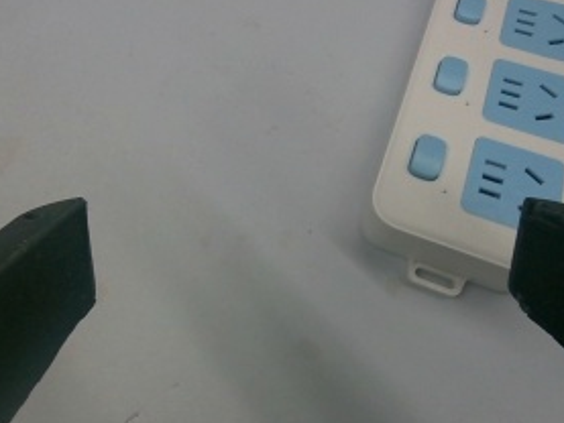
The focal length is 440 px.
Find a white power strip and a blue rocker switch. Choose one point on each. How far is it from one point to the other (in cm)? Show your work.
White power strip: pixel (483, 151), depth ≈ 17.0 cm
Blue rocker switch: pixel (428, 151), depth ≈ 16.9 cm
Gap across the image ≈ 2.2 cm
Depth gap = 17.0 − 16.9 = 0.1 cm
Straight-line distance = √(gap across the image² + depth gap²) = √(2.2² + 0.1²) = 2.2 cm
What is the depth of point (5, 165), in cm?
20.7
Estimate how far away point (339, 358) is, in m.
0.167
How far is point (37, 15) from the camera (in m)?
0.248
